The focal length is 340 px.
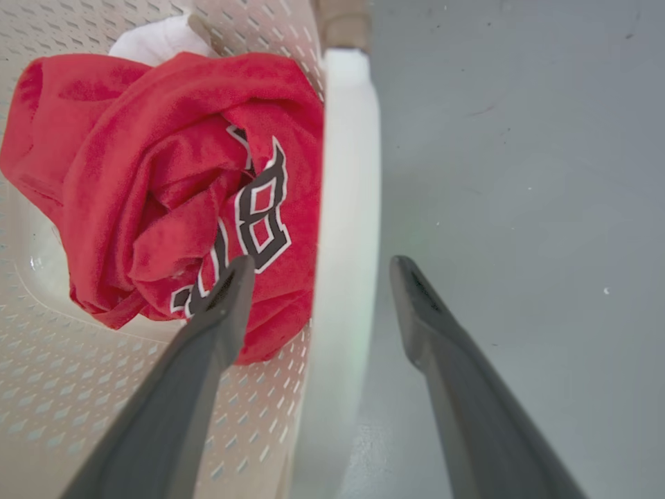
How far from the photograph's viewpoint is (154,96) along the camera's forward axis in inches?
5.63

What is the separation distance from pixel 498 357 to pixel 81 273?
0.857 feet

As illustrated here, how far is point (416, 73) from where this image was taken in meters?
0.216

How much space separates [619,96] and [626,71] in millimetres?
15

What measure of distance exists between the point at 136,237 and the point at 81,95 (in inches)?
2.83

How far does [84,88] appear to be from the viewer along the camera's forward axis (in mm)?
152

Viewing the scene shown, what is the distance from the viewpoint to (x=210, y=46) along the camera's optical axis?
0.169 meters

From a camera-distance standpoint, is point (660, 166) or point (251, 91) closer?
point (251, 91)

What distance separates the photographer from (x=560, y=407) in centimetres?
24.5

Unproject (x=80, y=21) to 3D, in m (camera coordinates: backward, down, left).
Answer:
(-0.175, -0.127, 0.139)

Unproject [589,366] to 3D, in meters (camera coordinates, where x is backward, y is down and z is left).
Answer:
(-0.239, 0.081, -0.177)

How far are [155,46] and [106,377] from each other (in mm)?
206

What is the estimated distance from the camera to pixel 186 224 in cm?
15.9

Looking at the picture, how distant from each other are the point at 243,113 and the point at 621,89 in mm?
223

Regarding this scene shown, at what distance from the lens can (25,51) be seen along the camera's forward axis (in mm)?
203

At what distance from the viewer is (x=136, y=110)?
14.4 centimetres

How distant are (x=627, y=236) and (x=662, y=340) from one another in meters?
0.078

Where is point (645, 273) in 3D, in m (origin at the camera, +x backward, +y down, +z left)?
(-0.224, 0.016, -0.203)

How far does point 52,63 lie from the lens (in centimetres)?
15.2

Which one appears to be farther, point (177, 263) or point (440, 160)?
point (440, 160)

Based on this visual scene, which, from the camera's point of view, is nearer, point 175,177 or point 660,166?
point 175,177
